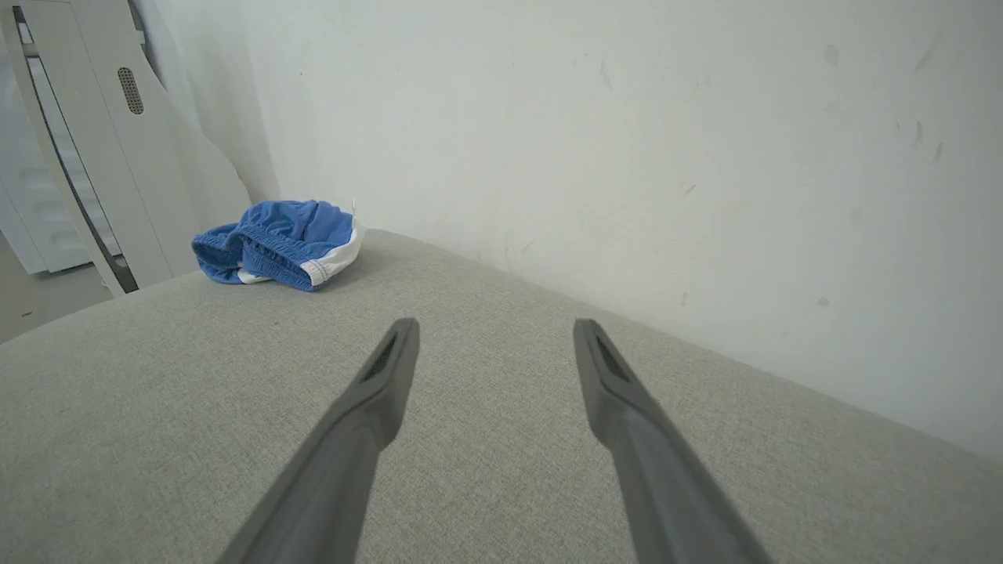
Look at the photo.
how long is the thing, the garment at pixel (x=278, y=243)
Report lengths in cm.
~17.4 centimeters
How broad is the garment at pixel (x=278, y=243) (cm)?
~8.7 centimeters
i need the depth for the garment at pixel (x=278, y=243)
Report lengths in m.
~0.391 meters
